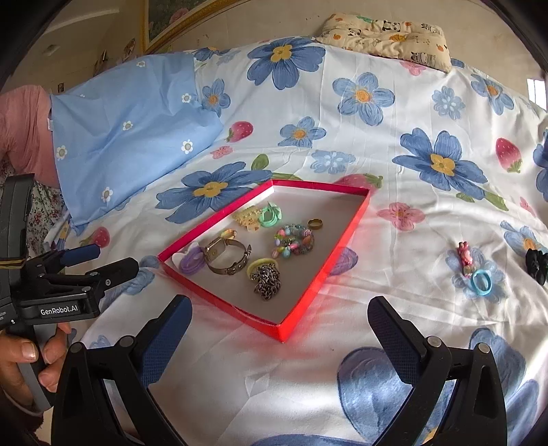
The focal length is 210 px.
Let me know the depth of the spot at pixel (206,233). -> 330 mm
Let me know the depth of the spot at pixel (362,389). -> 106 mm
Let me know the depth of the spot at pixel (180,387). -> 121 mm
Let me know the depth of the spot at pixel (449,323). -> 139 mm
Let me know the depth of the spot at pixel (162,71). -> 614 mm
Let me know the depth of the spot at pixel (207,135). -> 682 mm
